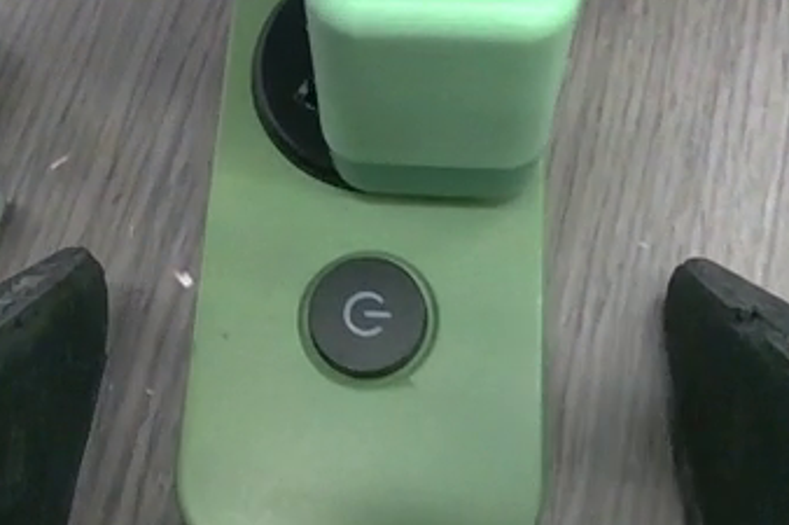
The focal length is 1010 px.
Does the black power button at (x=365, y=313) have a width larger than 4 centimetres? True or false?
false

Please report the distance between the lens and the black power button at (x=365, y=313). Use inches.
5.0 inches

